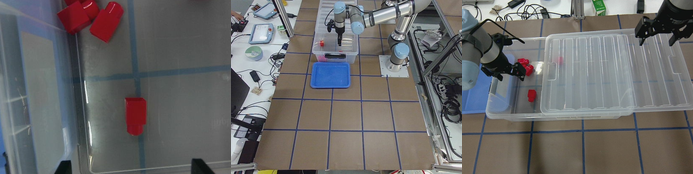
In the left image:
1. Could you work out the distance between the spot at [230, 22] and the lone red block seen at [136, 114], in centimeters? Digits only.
21.8
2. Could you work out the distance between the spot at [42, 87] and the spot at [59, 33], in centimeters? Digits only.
10.3
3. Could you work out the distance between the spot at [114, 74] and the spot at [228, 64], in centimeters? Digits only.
19.4
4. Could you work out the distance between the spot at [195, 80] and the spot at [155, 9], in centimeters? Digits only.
13.6
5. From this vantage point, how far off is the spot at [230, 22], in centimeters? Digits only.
32.6
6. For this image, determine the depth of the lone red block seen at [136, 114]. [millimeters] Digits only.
299
